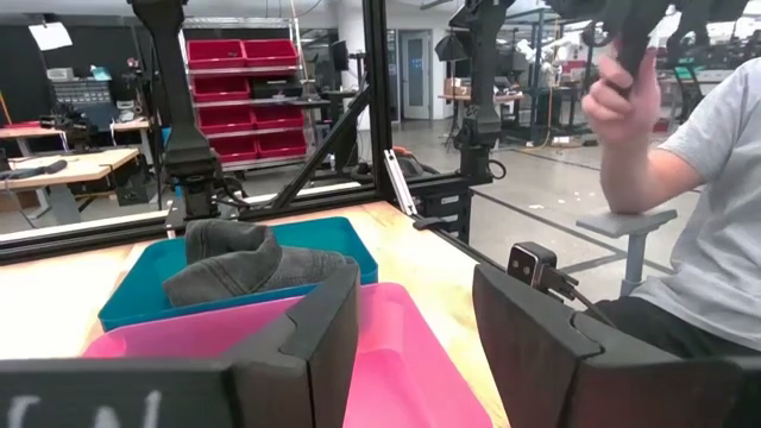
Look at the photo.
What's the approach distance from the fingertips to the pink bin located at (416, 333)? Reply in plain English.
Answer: 177 millimetres.
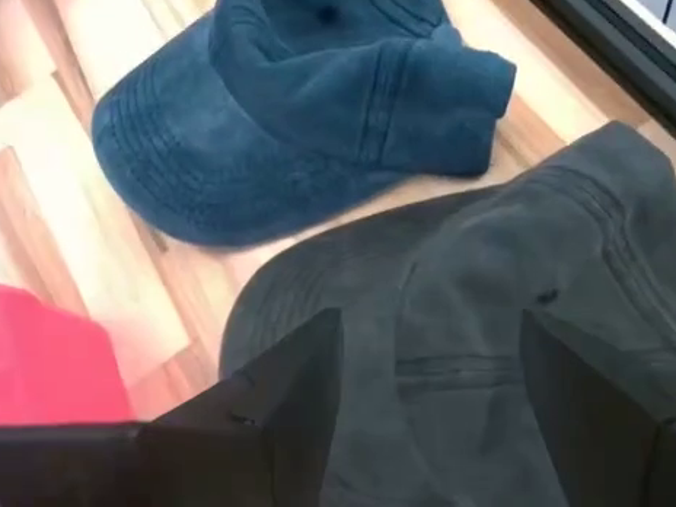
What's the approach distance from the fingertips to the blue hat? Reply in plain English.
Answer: 116 millimetres.
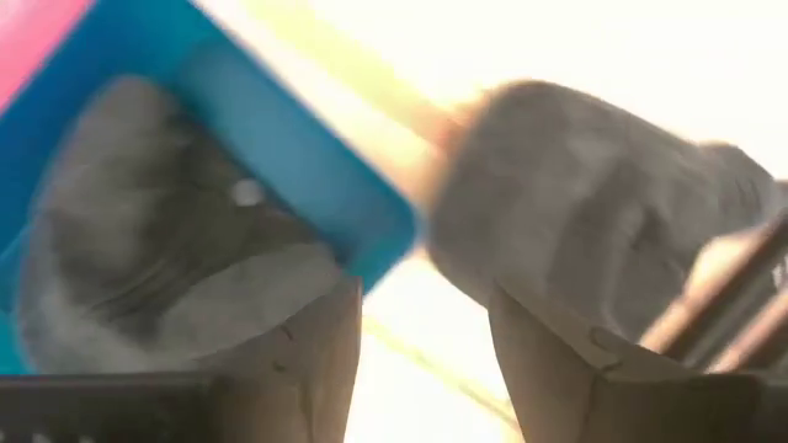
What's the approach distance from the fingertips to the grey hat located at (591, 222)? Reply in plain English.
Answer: 135 millimetres.
